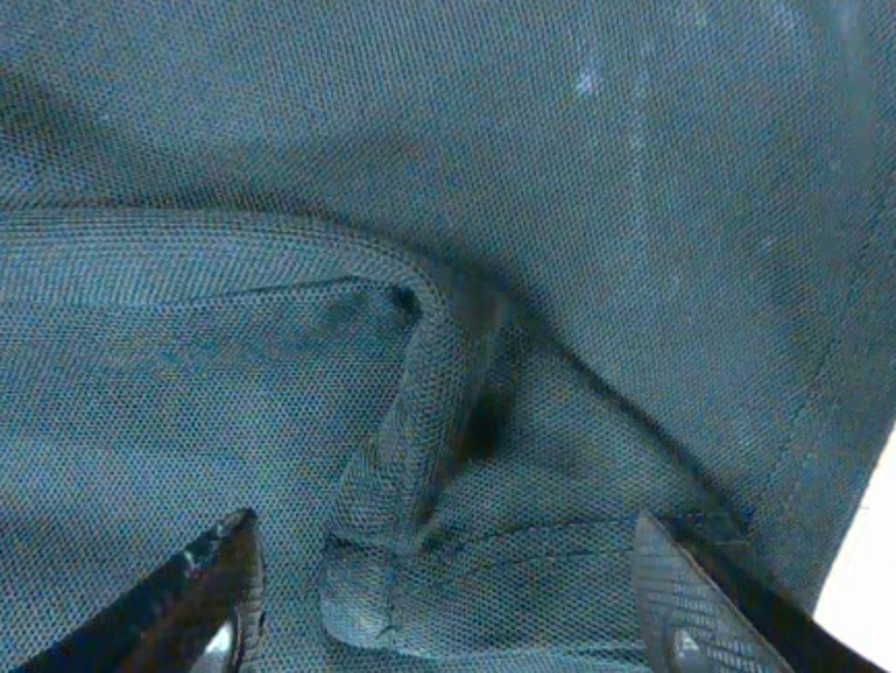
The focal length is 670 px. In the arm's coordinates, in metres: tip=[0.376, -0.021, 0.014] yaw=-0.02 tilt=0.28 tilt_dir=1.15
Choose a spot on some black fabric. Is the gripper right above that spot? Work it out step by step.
Black fabric: pixel (414, 237)
Where the gripper would land: (451, 479)
Gap right in the image ≈ -0.006 m
Gap up in the image ≈ 0.041 m
Image right, in the arm's axes = (cos(yaw), sin(yaw)) = (cos(-0.02), sin(-0.02)) = (1.000, -0.020)
Image up, in the arm's axes = (-sin(yaw), cos(yaw)) = (0.020, 1.000)
Move = gap right × image right + gap up × image up = -0.006 × (1.000, -0.020) + 0.041 × (0.020, 1.000) = (-0.005, 0.041) m
Target = tip + move = (0.376, -0.021) + (-0.005, 0.041) = (0.371, 0.020) m
Length of the move = √((-0.005)² + 0.041²) = 0.041 m
Lined up (within 0.02 m)? 0.041 ≥ 0.02, so no
